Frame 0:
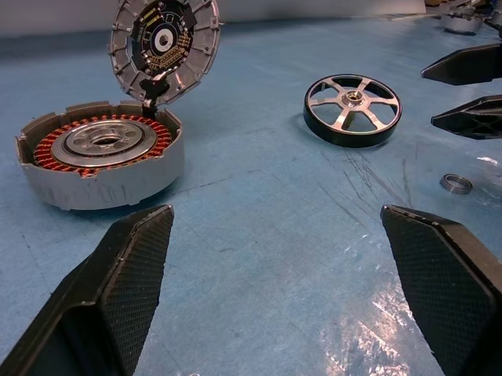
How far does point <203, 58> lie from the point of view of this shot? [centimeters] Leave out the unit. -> 21.0
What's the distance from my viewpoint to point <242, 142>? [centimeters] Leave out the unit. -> 25.6
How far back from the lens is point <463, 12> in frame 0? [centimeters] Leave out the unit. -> 78.1
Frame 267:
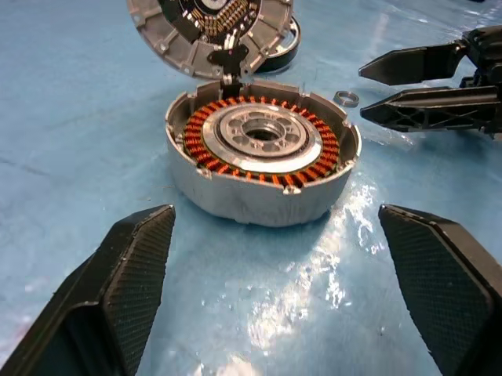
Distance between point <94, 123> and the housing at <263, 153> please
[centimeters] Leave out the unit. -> 11.4
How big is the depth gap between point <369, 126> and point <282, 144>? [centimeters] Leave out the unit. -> 7.5
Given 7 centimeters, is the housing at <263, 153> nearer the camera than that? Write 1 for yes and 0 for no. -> 0
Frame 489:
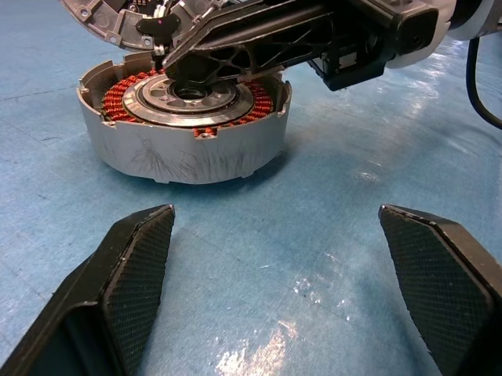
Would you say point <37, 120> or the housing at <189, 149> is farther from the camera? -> point <37, 120>
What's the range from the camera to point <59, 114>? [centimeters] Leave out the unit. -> 17.3
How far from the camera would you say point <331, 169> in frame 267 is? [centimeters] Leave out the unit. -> 14.6
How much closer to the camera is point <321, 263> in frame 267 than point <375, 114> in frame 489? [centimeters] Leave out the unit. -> 7.8
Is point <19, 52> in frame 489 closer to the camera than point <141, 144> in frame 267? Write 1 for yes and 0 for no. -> 0
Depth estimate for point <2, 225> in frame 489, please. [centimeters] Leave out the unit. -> 11.1
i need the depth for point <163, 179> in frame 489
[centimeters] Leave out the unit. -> 12.4
